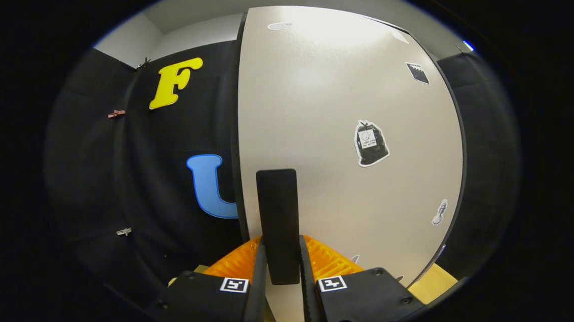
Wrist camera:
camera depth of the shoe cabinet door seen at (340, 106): 161 mm
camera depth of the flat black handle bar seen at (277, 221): 128 mm
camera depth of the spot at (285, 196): 129 mm
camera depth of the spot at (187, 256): 533 mm
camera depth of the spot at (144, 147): 519 mm
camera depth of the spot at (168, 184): 540 mm
